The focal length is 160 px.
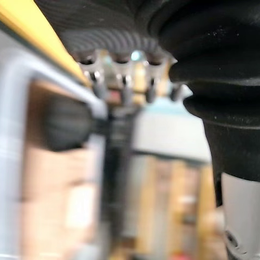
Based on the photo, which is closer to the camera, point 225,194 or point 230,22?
point 230,22

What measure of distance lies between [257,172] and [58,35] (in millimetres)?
106

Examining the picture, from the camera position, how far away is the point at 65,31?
3.18 inches

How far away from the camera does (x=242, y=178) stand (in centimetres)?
6.3

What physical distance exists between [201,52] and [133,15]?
0.03m

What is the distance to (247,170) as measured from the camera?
61 millimetres

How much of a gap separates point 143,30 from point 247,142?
0.204 feet

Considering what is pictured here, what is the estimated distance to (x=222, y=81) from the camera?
0.169 feet

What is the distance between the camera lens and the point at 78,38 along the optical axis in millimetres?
86

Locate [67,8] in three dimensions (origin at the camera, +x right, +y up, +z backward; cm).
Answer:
(-2.5, 4.9, -6.9)

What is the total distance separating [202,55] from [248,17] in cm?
1.5

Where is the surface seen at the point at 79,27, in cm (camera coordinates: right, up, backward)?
(-2.3, 4.8, -7.9)

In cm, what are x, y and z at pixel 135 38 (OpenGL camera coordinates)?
(0.3, 4.7, -8.6)

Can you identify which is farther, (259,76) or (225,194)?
(225,194)

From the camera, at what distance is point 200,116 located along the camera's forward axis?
0.07 m

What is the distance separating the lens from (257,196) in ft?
0.20

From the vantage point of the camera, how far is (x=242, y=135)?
2.30 inches

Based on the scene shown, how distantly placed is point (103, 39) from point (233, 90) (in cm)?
6.8

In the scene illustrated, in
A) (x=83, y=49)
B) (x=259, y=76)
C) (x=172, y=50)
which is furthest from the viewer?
(x=83, y=49)

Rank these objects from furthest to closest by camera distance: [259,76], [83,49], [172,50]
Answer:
[83,49], [172,50], [259,76]

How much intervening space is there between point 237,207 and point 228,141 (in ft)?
0.10

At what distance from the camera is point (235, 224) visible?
0.227 ft
